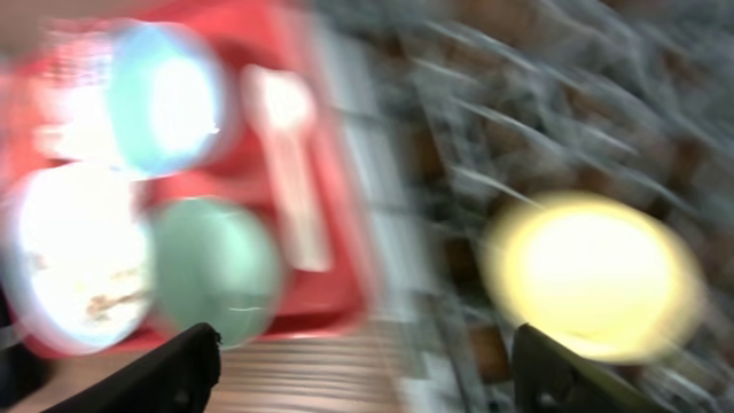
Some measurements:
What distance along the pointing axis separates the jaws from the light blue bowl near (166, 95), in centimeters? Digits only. 26.8
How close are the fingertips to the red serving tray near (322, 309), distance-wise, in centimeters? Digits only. 21.6
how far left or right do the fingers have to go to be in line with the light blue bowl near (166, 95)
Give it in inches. left by 7.0
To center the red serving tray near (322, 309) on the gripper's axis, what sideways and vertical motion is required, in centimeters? left by 3.4, down by 13.1
